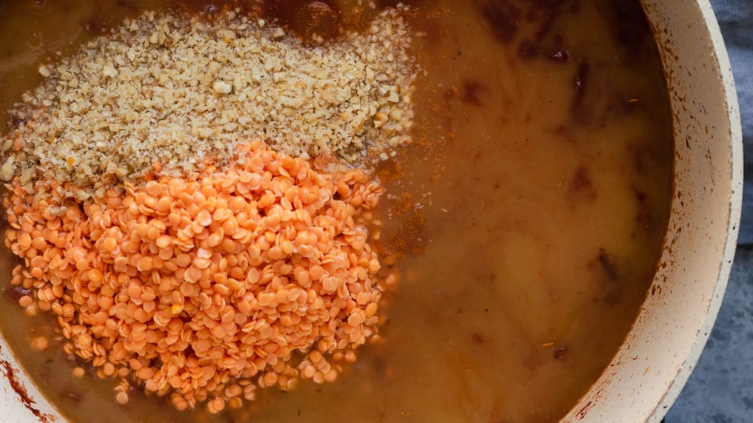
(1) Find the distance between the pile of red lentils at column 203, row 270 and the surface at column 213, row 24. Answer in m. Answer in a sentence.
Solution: distance from the pile of red lentils at column 203, row 270 to the surface at column 213, row 24 is roughly 0.088m
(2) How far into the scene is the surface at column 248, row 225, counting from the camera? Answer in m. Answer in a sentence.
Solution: Measured from the camera, the surface at column 248, row 225 is 0.430m away.
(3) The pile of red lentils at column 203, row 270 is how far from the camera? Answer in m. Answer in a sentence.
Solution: In camera coordinates, the pile of red lentils at column 203, row 270 has a depth of 0.426m.
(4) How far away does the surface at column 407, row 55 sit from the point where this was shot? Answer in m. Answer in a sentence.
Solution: Seen from the camera, the surface at column 407, row 55 lies at a depth of 0.458m.
